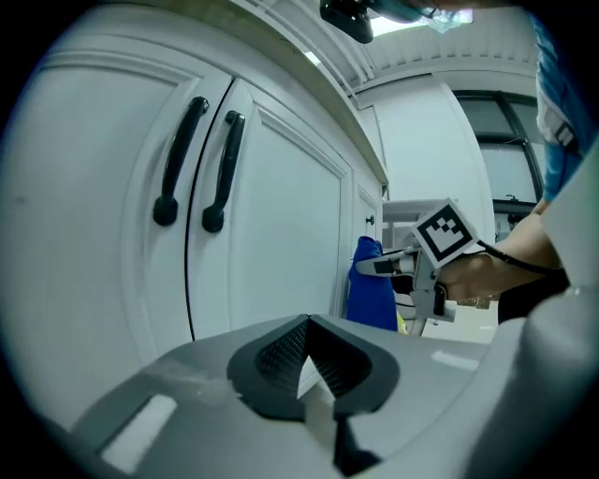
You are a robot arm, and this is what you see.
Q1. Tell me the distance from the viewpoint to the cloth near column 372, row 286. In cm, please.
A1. 23.7 cm

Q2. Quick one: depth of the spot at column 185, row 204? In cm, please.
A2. 8.8 cm

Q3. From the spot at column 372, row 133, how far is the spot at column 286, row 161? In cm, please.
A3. 189.5 cm

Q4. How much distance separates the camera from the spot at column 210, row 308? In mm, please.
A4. 101 mm

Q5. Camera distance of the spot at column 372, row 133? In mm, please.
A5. 1348 mm

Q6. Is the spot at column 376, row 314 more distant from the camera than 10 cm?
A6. yes

